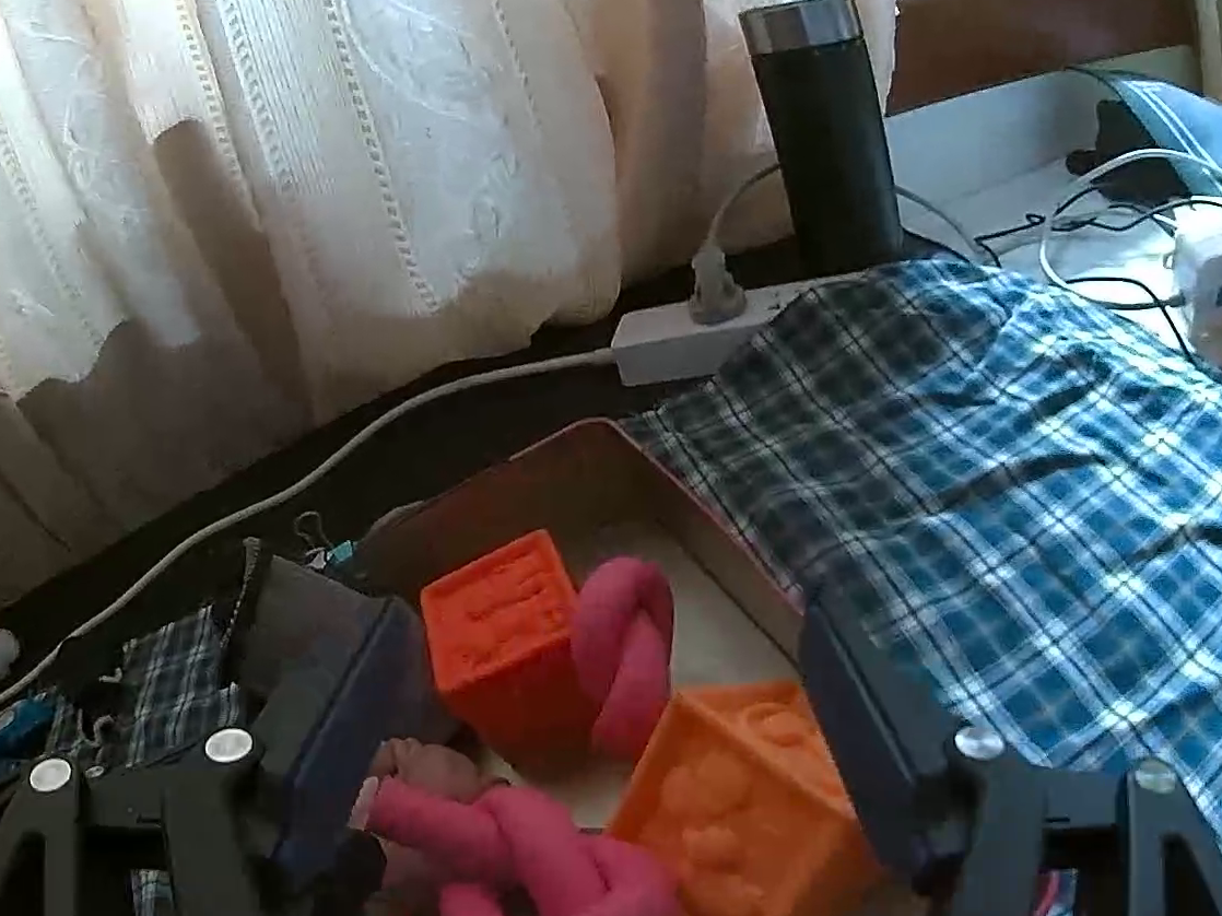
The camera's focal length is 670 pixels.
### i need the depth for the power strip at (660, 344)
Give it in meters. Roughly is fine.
Somewhere near 0.38 meters.

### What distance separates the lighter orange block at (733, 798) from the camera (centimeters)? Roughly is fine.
12 centimeters from the camera.

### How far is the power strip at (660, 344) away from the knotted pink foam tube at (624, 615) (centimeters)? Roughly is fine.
My estimate is 22 centimeters.

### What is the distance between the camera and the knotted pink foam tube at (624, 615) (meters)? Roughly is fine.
It's 0.19 meters away.

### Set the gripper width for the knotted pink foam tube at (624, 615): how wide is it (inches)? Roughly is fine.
I'd say 1 inch.

